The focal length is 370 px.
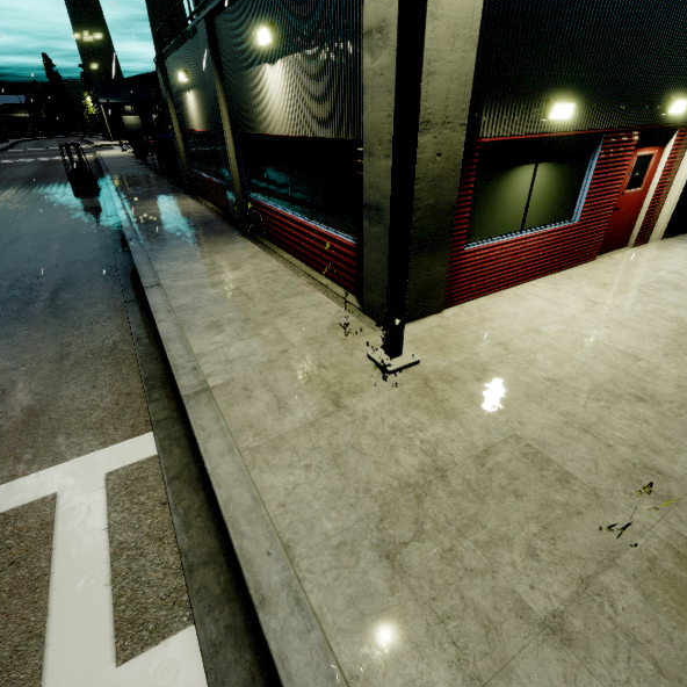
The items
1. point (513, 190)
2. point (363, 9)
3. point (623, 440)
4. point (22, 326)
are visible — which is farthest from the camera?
point (22, 326)

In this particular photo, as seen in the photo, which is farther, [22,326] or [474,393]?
[22,326]

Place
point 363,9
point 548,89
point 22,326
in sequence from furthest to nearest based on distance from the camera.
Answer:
point 22,326, point 548,89, point 363,9

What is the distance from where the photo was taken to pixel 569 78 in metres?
5.64

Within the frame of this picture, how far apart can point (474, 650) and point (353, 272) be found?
18.6ft

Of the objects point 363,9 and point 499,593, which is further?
point 363,9

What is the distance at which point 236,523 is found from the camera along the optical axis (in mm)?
2977

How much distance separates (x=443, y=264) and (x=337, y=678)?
503cm

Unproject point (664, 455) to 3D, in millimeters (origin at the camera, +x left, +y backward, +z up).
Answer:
(-3046, -3492, -1069)

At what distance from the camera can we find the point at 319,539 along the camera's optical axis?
2.88m

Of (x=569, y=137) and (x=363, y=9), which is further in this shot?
(x=569, y=137)

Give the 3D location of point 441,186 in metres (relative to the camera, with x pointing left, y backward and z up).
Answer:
(-1.32, -5.04, 2.10)

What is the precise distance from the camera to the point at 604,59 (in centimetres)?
584

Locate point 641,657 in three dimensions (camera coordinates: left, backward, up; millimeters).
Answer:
(-1797, -2184, -1897)

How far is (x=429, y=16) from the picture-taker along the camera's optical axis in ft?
13.1

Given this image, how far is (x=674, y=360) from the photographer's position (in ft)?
15.8

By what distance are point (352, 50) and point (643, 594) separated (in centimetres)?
663

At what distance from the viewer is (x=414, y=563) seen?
269 cm

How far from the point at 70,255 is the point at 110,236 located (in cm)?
174

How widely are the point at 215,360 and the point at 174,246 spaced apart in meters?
6.09

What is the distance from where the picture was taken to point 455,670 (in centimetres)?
215

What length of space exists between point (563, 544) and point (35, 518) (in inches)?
180

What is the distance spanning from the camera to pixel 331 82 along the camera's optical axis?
5.85m
